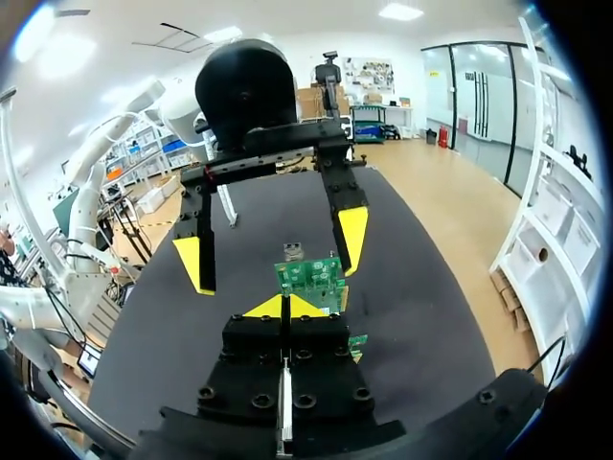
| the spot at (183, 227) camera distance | 12 cm. |
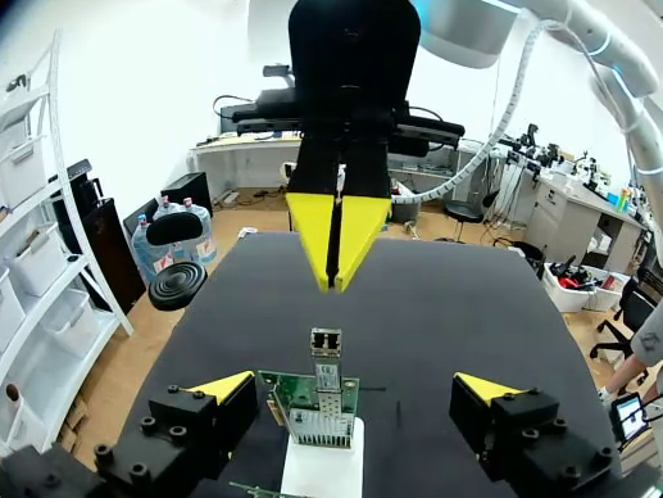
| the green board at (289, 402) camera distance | 17 cm. |
